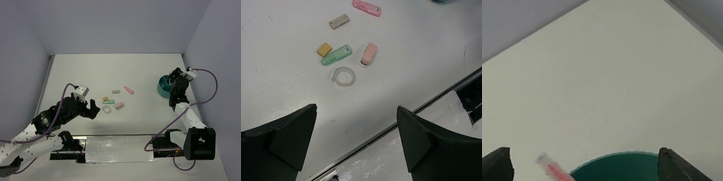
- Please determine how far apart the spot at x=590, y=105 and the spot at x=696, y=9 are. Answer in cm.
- My estimate is 20.5 centimetres.
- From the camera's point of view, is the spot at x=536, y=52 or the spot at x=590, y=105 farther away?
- The spot at x=536, y=52, I'd say.
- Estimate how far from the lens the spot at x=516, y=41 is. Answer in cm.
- 55.7 centimetres.
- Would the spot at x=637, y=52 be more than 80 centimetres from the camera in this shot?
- no
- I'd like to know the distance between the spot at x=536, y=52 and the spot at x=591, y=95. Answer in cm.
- They're about 12.8 centimetres apart.
